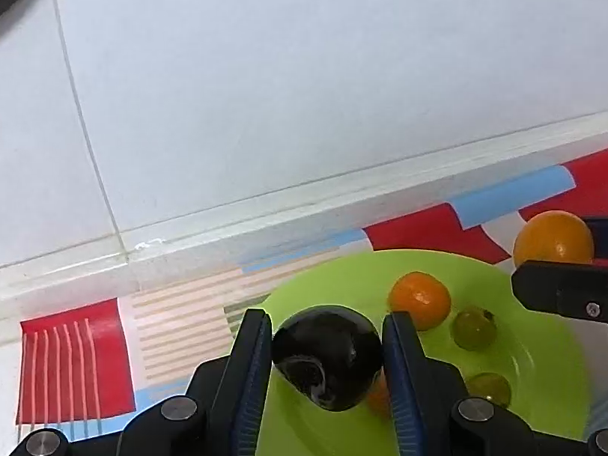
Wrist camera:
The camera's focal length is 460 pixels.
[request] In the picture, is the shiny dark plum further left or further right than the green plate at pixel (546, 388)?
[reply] left
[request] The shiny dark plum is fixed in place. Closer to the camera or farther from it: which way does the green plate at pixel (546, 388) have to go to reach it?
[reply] closer
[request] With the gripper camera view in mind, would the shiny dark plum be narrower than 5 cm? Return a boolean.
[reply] true
